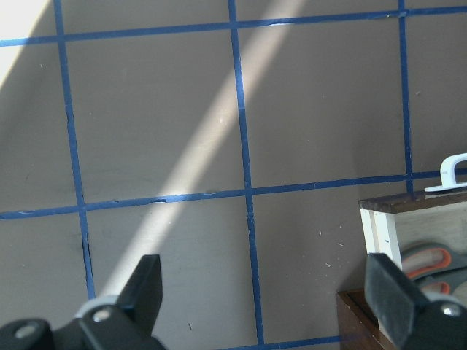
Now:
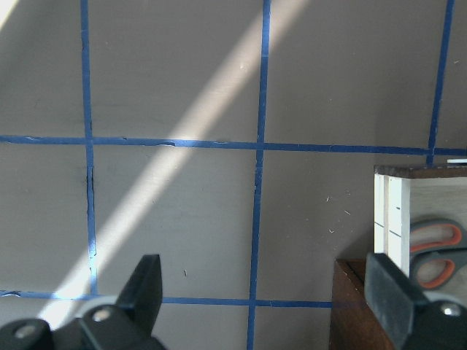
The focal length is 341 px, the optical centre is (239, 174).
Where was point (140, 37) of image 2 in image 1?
[122, 104]
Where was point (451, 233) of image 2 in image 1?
[441, 256]
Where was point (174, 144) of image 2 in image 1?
[165, 201]
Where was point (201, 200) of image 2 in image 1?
[198, 251]
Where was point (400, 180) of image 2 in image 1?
[384, 214]
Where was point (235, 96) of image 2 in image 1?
[218, 148]
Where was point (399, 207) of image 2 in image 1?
[388, 240]
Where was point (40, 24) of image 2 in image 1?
[25, 103]
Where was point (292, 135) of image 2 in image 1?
[278, 178]
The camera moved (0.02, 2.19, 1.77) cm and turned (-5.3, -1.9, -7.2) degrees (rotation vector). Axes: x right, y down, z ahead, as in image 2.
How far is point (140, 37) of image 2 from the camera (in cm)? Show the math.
In image 1: (122, 104)
Lens distortion: small
Corrected for the turn = (122, 104) rotated by (5.3, 1.9, 7.2) degrees = (143, 58)
Disparity in y = 58 − 37 = 21 px
Pixels from centre = 58 − 174 = -116 px
Depth = (focal length × move down − pixels from centre × move ahead) / disparity = (341 × 2.19 − (-116) × 1.77) / 21 = (746.79 − (-205.32)) / 21 = 952.11 / 21 = 45.3 cm
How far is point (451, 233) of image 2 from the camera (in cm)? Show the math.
In image 1: (441, 256)
Lens distortion: small
Corrected for the turn = (441, 256) rotated by (5.3, 1.9, 7.2) degrees = (442, 250)
Disparity in y = 250 − 233 = 17 px
Pixels from centre = 250 − 174 = 76 px
Depth = (focal length × move down − pixels from centre × move ahead) / disparity = (341 × 2.19 − 76 × 1.77) / 17 = (746.79 − 134.52) / 17 = 612.27 / 17 = 36.0 cm
